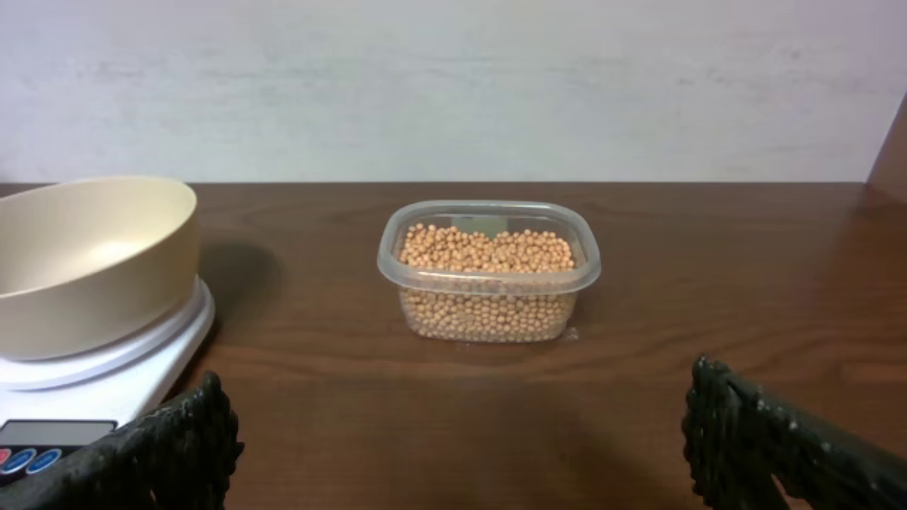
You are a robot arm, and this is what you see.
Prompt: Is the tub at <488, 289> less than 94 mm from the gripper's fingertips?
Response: no

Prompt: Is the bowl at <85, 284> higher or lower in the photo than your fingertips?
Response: higher

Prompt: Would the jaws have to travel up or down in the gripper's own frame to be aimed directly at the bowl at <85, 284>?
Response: down

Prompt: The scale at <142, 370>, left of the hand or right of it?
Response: left

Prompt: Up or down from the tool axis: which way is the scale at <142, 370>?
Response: down

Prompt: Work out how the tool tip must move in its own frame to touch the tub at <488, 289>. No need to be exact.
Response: 24 mm to the right; 76 mm down; 193 mm forward

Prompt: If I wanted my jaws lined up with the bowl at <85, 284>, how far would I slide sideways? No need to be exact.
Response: 202 mm to the left

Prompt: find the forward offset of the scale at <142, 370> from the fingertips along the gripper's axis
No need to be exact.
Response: about 167 mm

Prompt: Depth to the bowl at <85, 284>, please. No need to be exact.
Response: about 252 mm

